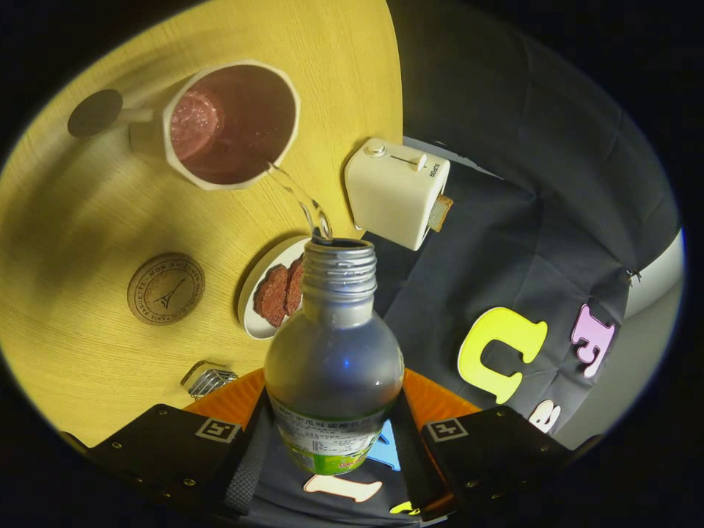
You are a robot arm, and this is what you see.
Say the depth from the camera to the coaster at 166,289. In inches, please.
8.0 inches
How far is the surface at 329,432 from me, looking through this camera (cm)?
9.1 centimeters
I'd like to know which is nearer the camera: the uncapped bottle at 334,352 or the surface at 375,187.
The uncapped bottle at 334,352
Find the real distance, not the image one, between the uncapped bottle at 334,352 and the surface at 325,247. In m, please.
0.051 meters
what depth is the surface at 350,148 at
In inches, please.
15.9 inches
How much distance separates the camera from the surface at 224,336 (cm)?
33.0 centimeters
